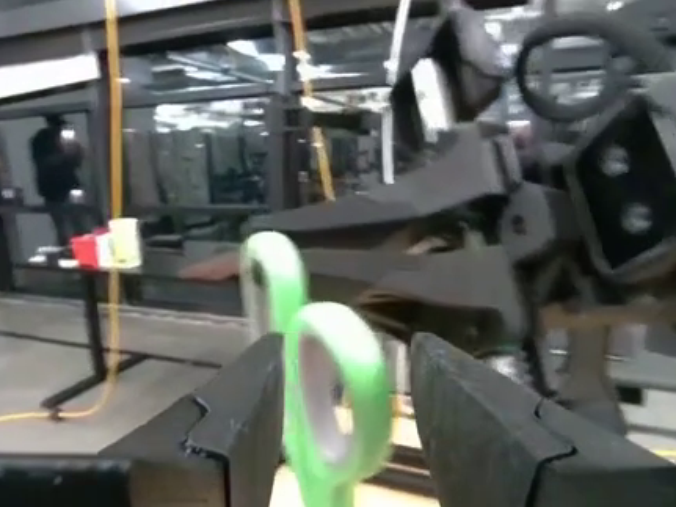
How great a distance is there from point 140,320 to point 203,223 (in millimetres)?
974

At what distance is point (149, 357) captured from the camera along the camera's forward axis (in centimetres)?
329.4

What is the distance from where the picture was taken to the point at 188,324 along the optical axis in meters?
3.90

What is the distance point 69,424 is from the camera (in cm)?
243.3

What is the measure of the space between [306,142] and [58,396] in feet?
7.84

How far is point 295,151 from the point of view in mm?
1088

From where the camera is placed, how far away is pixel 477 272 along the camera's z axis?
0.16 m

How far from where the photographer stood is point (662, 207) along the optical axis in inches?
5.62

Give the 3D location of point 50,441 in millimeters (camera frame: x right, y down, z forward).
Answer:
(-1368, 896, 2288)

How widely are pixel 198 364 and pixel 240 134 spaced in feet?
5.51

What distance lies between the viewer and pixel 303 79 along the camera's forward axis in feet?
10.66

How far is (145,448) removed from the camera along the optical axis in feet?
0.19

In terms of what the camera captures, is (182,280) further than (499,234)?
Yes

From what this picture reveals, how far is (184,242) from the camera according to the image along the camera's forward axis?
2818mm

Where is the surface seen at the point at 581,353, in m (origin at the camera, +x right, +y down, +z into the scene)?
(0.251, 0.104, 0.539)

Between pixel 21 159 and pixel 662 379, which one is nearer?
pixel 662 379

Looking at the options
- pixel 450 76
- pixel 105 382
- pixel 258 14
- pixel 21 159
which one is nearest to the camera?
pixel 450 76

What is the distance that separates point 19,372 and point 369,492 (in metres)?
3.20

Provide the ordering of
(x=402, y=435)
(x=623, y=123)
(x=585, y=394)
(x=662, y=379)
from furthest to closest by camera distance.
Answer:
(x=662, y=379)
(x=402, y=435)
(x=585, y=394)
(x=623, y=123)

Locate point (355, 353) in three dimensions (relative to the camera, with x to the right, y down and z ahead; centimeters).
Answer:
(0.3, 2.0, 10.2)

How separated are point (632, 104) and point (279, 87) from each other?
3.45 metres

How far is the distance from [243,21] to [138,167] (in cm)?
141.8
